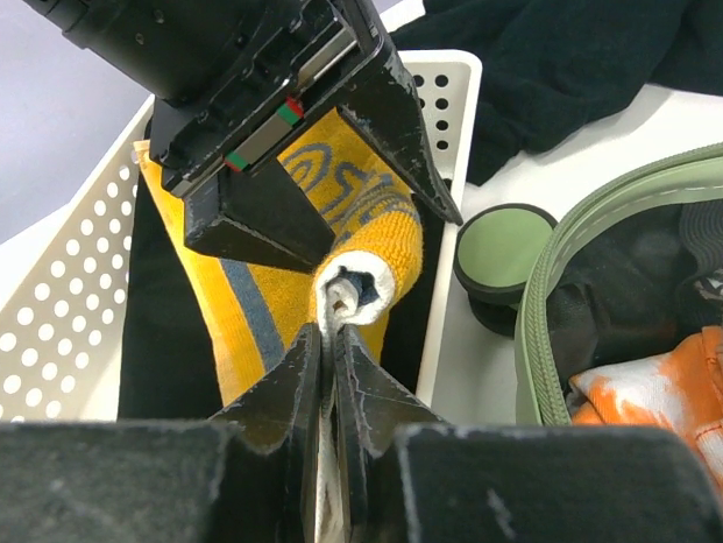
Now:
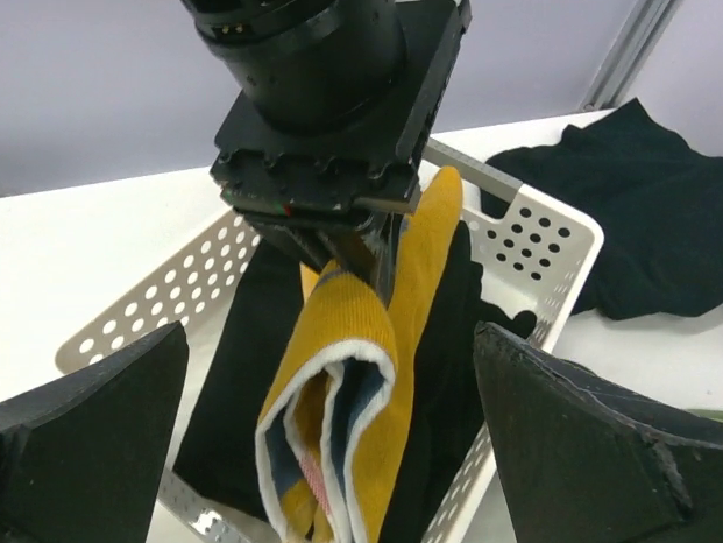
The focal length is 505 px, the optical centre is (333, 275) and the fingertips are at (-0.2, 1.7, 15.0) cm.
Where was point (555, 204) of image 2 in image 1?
[423, 55]
